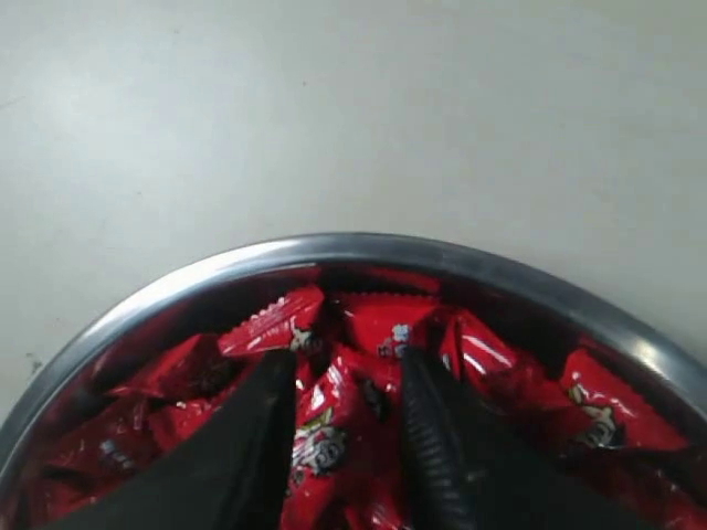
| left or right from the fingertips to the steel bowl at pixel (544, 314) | right |
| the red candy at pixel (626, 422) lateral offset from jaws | right: 6.4 centimeters |
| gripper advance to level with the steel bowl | 0.8 centimeters |
